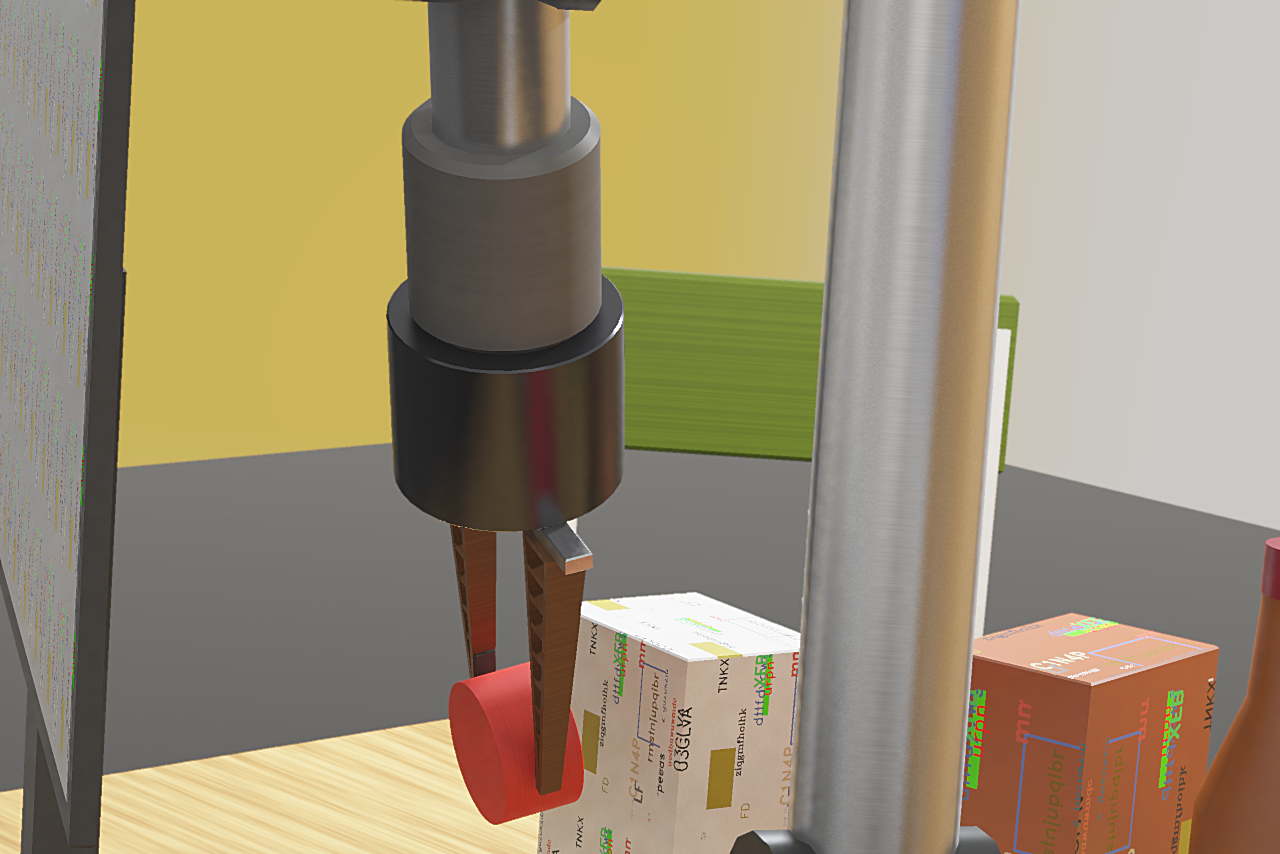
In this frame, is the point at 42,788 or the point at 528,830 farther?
the point at 528,830

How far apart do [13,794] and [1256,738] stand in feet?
2.102

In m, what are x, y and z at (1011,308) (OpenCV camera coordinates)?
(0.336, -0.107, 3.164)

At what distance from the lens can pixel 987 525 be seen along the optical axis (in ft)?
10.461

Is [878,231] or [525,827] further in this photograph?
[525,827]

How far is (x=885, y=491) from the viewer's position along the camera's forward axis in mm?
842

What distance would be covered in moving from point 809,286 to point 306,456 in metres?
3.600

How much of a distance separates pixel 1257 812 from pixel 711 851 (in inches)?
8.29

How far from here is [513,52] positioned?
3.367 ft

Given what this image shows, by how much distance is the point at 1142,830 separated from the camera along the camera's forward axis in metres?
1.261

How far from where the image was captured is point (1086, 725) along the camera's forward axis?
1.216m

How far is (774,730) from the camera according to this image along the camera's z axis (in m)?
1.285

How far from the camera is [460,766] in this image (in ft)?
3.969

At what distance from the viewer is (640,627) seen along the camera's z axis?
1301 mm

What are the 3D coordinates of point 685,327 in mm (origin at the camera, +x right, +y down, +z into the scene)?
(41, -90, 3162)

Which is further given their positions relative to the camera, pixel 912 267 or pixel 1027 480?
pixel 1027 480

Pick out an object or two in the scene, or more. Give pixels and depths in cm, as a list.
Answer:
- cap (506,746): 116.6 cm

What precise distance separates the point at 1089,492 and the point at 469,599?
5.784 metres
